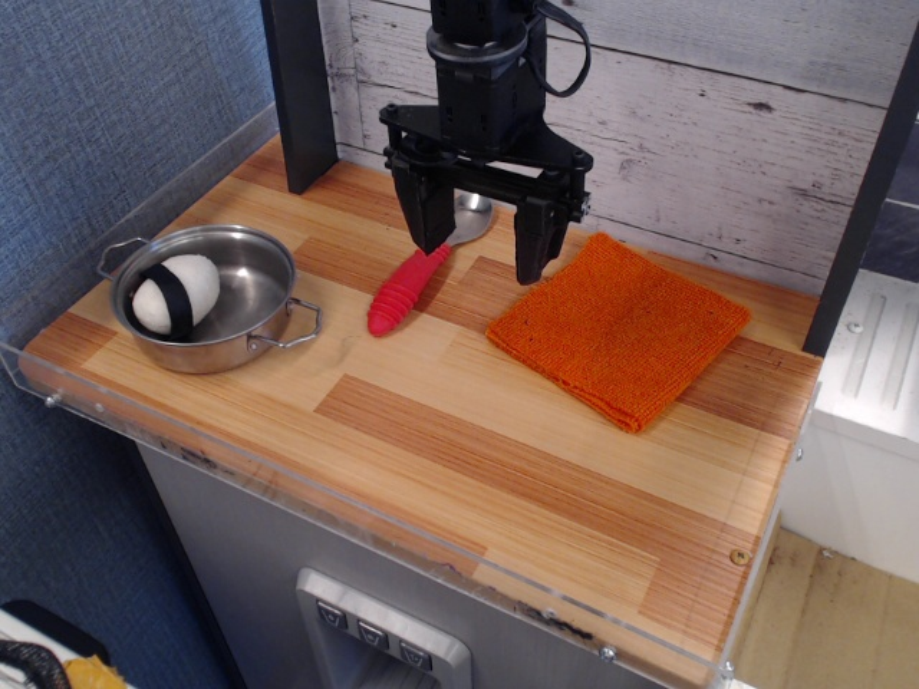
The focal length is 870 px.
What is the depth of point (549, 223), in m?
0.374
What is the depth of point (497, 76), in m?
0.345
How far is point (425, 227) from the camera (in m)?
0.418
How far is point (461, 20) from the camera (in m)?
0.334
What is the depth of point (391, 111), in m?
0.399
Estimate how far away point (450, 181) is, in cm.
40.0
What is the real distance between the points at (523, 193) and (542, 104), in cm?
4.3
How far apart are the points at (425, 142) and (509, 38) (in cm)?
7.2
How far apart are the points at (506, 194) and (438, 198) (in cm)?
4.5
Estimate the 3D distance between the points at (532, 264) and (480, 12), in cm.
11.3
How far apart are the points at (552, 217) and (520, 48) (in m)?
0.072
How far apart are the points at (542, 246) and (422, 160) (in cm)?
7.0
